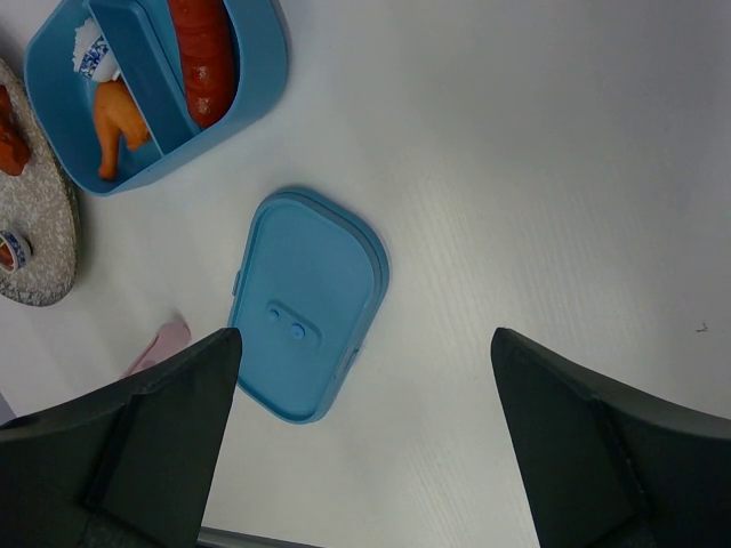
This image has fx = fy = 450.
Treating the picture as a map oriented with south at the top, which is further south: the blue lid or the red sausage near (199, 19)?
Options: the blue lid | the red sausage
the red sausage
After a horizontal flip of the picture, which one should I tell a viewer is the rightmost, the blue lid or the red sausage?
Options: the red sausage | the blue lid
the red sausage
As the camera sees it, are both 'the gripper isn't left of the red sausage' and 'the red sausage isn't right of the gripper' true?
Options: no | yes
yes
